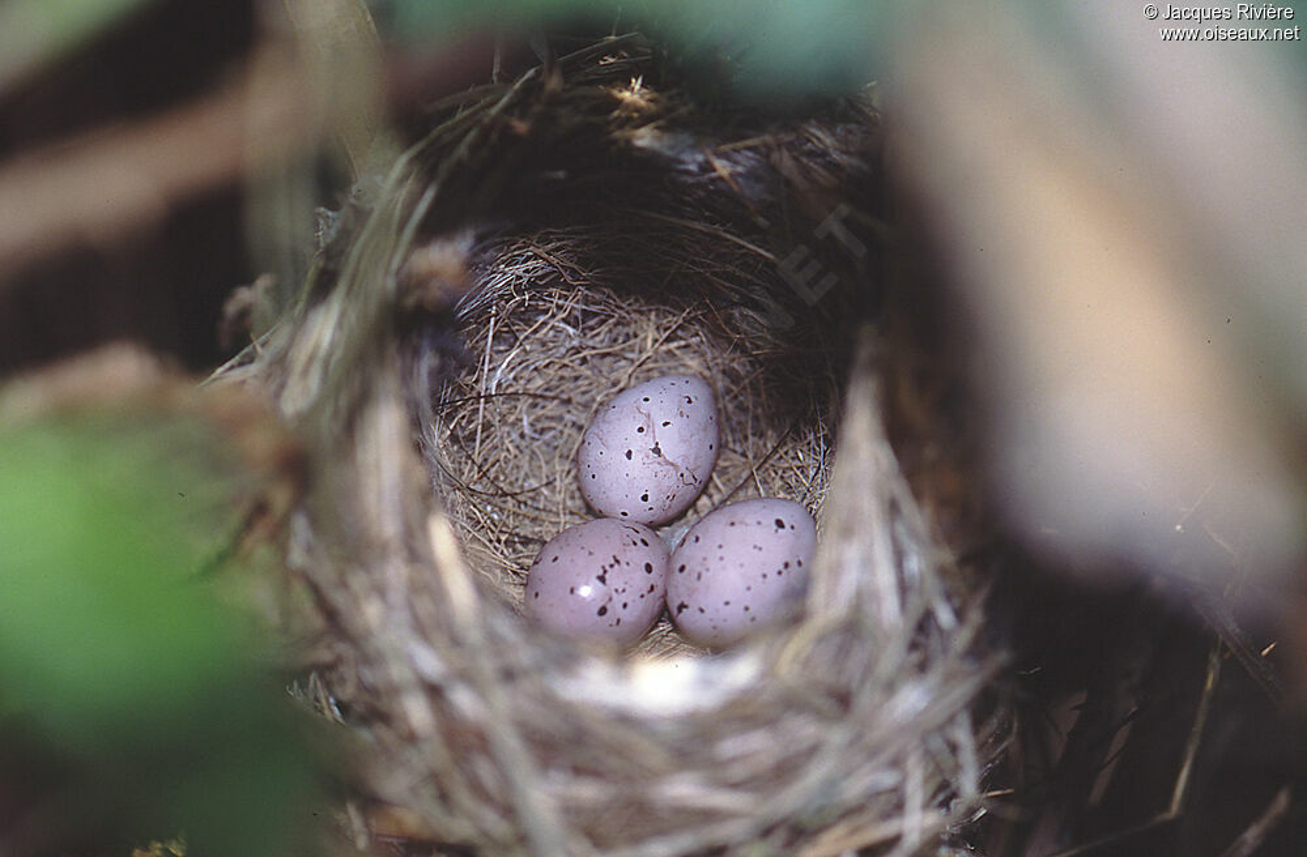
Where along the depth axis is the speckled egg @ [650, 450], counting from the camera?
4.6 in
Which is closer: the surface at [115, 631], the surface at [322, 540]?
the surface at [115, 631]
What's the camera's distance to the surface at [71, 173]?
2.8 in
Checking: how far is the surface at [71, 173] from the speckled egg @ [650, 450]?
2.4 in
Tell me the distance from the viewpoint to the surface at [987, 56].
2.4 in
